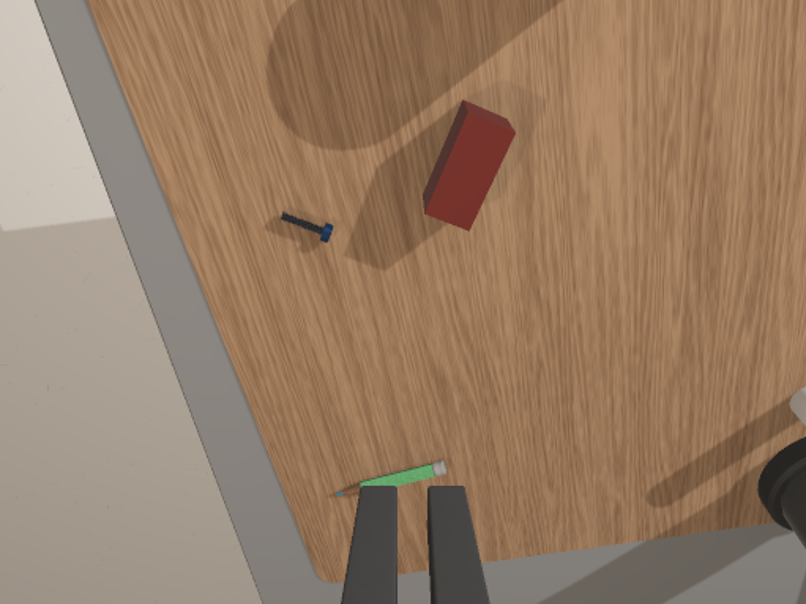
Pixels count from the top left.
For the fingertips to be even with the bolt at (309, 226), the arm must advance 294 mm.
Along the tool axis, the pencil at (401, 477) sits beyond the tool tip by 307 mm.
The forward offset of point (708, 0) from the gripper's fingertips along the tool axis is 296 mm.
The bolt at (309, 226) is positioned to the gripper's left.
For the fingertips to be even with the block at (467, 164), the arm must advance 267 mm.
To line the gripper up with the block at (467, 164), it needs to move 33 mm right.
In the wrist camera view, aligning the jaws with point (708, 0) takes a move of 156 mm right and 78 mm up.
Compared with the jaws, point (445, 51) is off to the right.
